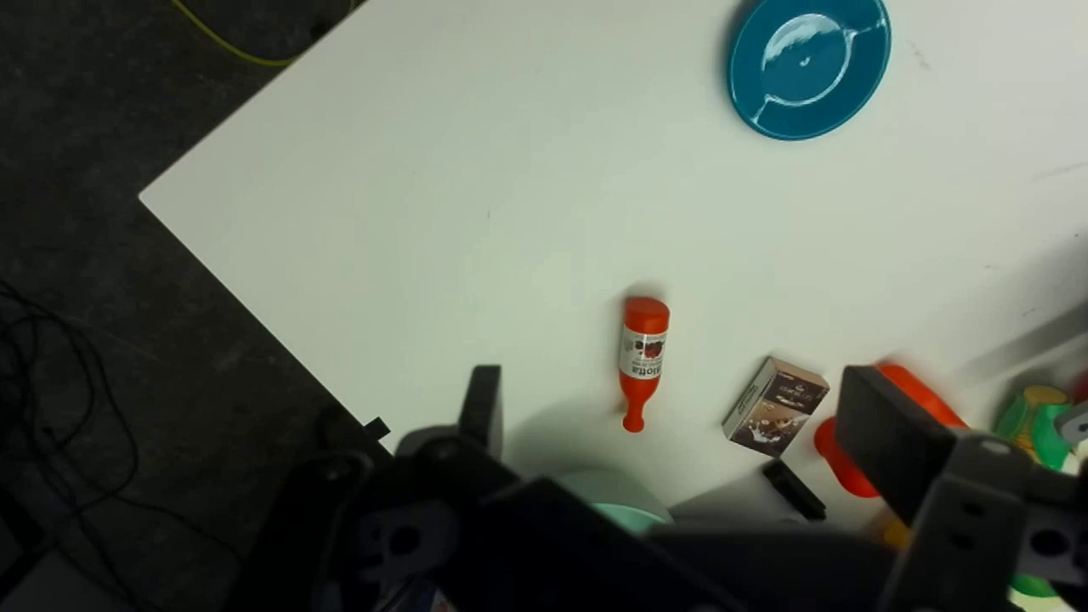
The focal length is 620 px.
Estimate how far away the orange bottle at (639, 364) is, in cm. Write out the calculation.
True size: about 3.2 cm
Opposite edges: (619, 362), (661, 367)
Size in the image = sqrt((661 - 619)^2 + (367 - 362)^2) = 42 px
Depth = focal length * true size / size in the image = 620 * 3.2 / 42 = 47.2 cm
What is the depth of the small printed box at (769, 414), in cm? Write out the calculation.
True size: about 7.9 cm
Opposite edges: (746, 446), (802, 369)
Size in the image = sqrt((802 - 746)^2 + (446 - 369)^2) = 95 px
Depth = focal length * true size / size in the image = 620 * 7.9 / 95 = 51.6 cm
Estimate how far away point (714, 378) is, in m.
0.509
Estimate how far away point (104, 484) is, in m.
1.643
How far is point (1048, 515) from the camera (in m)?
0.108
